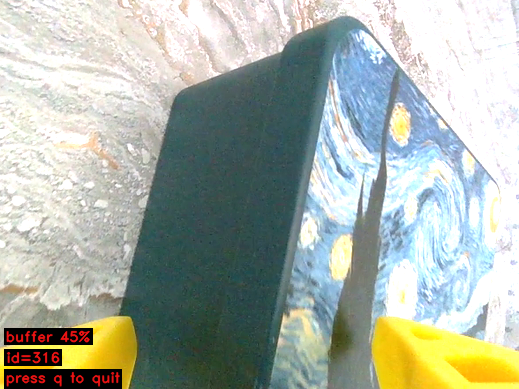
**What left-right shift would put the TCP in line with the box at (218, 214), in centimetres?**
0.9 centimeters to the left

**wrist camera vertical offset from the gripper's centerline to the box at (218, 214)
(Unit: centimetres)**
2.8 centimeters up

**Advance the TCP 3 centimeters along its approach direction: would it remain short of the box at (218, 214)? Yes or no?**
No

